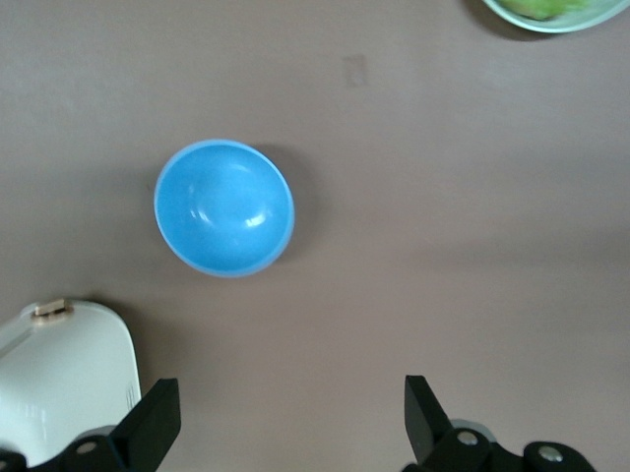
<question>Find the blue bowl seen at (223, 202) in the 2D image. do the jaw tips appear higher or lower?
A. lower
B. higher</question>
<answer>A</answer>
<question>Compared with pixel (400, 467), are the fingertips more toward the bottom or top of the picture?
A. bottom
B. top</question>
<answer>B</answer>
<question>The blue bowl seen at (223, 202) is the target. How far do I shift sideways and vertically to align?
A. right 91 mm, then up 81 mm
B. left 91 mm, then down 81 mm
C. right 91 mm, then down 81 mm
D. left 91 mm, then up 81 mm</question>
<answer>D</answer>
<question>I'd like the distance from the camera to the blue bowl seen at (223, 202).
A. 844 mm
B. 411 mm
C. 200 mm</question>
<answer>B</answer>
